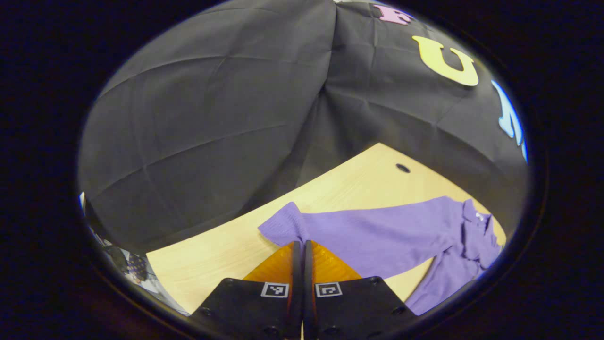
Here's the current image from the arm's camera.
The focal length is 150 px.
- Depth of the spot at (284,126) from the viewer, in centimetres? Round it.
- 75 centimetres
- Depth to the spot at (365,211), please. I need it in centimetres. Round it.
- 25 centimetres
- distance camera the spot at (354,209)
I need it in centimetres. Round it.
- 25 centimetres
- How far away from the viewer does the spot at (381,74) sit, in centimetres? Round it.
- 48 centimetres
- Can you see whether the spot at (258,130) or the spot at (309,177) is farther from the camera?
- the spot at (309,177)
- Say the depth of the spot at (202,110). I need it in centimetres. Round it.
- 43 centimetres
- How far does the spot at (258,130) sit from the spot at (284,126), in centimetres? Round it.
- 15 centimetres
